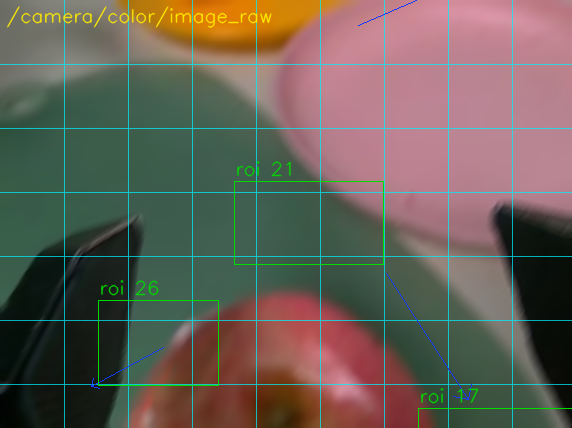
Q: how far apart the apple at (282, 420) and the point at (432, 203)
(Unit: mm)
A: 141
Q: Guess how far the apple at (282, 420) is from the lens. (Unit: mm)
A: 119
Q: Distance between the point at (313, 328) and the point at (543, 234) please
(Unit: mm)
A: 60
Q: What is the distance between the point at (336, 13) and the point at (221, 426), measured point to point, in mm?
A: 269
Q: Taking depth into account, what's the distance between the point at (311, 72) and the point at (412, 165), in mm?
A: 90
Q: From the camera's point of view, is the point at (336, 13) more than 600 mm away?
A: nope
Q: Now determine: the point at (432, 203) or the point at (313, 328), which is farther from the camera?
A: point at (432, 203)
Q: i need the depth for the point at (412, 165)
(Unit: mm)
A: 248
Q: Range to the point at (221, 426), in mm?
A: 117
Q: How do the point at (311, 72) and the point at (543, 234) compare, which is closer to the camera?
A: point at (543, 234)
